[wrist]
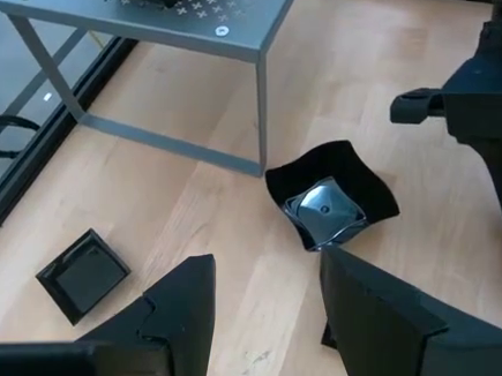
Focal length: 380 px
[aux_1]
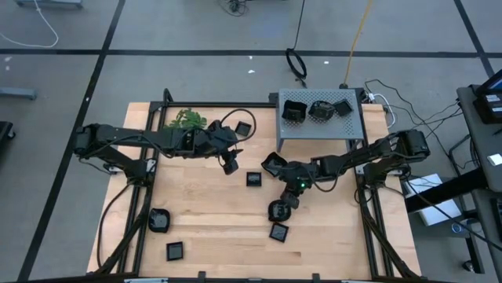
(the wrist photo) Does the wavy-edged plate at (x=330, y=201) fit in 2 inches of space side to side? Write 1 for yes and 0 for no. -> 0
